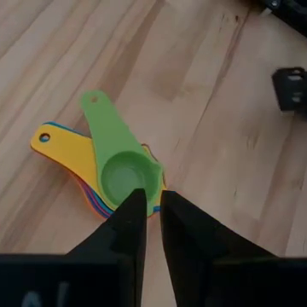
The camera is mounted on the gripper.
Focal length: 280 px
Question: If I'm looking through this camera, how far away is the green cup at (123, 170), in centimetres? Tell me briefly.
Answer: From the lens, the green cup at (123, 170) is about 27.0 cm away.

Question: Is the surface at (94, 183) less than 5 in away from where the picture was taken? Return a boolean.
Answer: false

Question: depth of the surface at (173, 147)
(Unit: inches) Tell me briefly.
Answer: The surface at (173, 147) sits 14.4 in from the camera.

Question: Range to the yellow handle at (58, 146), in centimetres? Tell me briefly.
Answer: The camera is separated from the yellow handle at (58, 146) by 25.6 cm.

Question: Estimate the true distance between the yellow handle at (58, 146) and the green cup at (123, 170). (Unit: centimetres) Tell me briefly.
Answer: distance from the yellow handle at (58, 146) to the green cup at (123, 170) is roughly 6.6 cm

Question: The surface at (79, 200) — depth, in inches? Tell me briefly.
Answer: From the viewpoint of this photo, the surface at (79, 200) is 12.1 in away.

